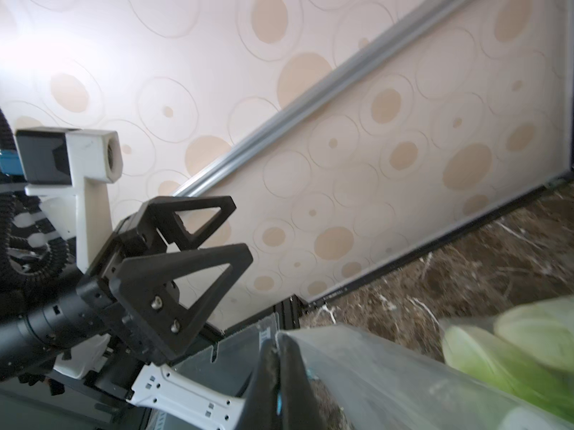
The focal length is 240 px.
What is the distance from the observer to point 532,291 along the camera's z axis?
0.429 metres

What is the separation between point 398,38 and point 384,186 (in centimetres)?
26.6

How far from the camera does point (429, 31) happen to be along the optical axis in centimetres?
40.4

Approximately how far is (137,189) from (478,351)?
64.1 cm

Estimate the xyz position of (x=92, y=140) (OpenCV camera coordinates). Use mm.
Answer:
(-120, -43, 144)

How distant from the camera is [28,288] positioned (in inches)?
6.52

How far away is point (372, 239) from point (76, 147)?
61.0cm

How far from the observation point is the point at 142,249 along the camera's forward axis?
0.633 feet

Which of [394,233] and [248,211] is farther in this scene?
[394,233]

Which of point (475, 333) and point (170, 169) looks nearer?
point (475, 333)

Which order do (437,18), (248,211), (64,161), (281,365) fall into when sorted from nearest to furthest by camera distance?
(281,365) → (64,161) → (437,18) → (248,211)

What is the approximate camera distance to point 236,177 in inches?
19.81

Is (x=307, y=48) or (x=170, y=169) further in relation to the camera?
(x=170, y=169)

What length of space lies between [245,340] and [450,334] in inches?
20.53

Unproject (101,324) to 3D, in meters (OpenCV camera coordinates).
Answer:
(-0.137, 0.075, 0.173)

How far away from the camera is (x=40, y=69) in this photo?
37.0 centimetres

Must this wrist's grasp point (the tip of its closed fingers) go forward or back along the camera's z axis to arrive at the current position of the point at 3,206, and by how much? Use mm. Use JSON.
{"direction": "forward", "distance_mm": 49}

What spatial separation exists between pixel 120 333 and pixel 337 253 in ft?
1.796

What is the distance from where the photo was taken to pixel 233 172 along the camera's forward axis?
49.6 centimetres

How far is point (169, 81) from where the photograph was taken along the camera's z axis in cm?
39.9

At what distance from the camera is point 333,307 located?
0.620 metres

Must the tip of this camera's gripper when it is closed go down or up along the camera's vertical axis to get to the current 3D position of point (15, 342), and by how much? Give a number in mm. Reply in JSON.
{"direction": "down", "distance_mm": 31}

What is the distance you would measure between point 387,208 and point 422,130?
17.3 cm

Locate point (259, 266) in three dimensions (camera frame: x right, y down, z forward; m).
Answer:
(-0.076, 0.130, 0.645)

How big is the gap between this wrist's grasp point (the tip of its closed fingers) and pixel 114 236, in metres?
0.168

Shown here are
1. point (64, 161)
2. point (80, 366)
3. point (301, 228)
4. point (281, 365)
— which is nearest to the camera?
point (281, 365)

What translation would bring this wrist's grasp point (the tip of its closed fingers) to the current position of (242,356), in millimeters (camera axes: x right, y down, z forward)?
(-123, 319, 576)
